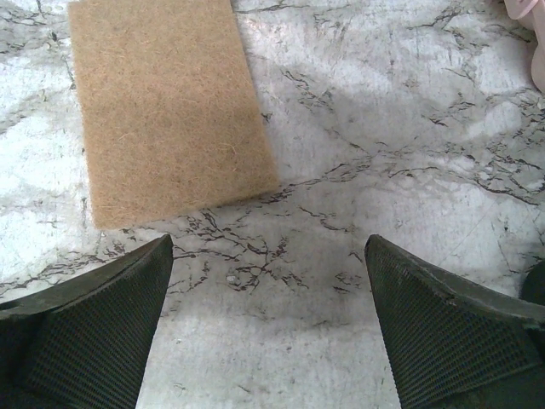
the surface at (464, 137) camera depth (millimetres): 201
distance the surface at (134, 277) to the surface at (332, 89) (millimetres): 159
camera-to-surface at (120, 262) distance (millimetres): 109
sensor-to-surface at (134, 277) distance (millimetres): 107
